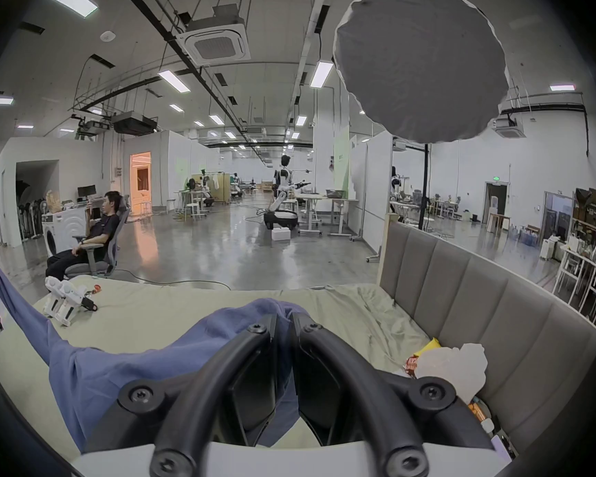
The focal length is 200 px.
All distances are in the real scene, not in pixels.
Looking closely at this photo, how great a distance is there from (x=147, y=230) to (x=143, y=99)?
4.835m

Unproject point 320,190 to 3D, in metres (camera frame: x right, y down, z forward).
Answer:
(0.656, -1.403, 5.540)

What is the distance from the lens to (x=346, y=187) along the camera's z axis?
3528 millimetres

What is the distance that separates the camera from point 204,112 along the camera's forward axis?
19.023 feet

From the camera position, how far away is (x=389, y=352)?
53.7cm

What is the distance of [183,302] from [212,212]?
5522 millimetres

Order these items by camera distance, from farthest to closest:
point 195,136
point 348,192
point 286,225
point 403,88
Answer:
point 195,136
point 286,225
point 348,192
point 403,88

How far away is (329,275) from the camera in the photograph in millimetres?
2168

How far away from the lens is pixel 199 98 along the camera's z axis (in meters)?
5.118

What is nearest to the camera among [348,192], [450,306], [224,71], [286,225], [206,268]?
[450,306]

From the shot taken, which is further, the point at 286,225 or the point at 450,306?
the point at 286,225

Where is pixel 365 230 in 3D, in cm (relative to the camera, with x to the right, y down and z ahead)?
(116.3, -13.6, 324.9)

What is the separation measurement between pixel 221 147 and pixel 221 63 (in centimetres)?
303.7

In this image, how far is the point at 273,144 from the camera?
6.471m

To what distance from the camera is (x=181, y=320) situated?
0.654m

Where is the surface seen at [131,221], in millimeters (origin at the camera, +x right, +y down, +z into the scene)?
(-4884, -458, 4339)

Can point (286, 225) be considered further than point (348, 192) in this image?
Yes

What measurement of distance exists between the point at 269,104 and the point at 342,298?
302.86 inches

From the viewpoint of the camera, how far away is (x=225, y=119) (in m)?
6.274

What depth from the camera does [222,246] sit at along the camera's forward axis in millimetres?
3029

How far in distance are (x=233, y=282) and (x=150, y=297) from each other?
3.946 ft

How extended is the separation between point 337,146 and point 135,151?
687.3cm

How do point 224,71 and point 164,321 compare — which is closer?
point 164,321
